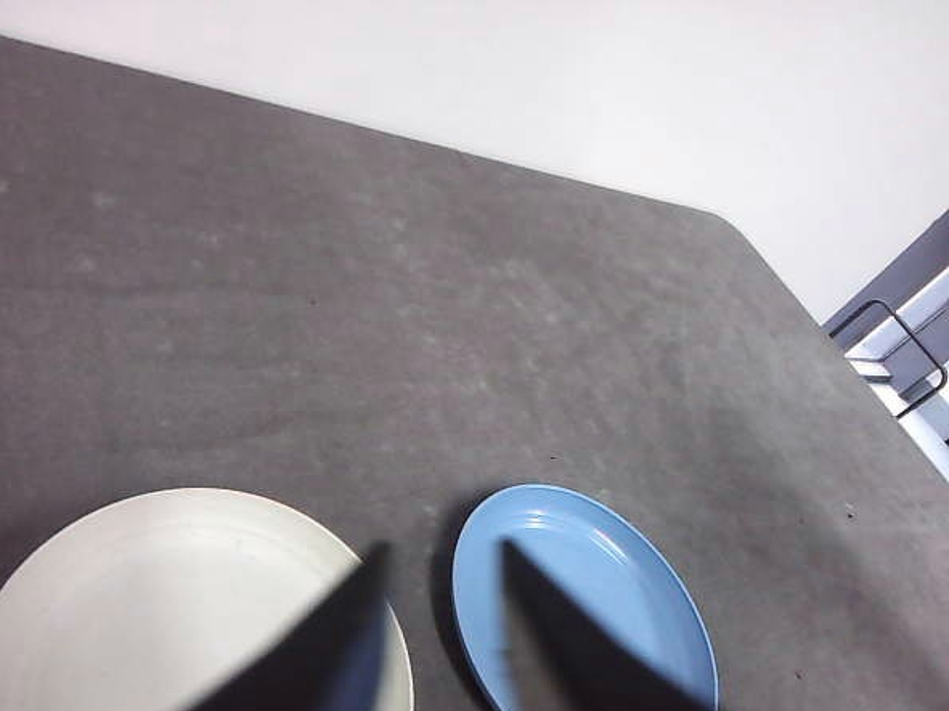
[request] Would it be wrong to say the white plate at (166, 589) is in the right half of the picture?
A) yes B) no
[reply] A
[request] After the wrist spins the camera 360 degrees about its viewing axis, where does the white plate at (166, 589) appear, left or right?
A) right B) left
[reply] B
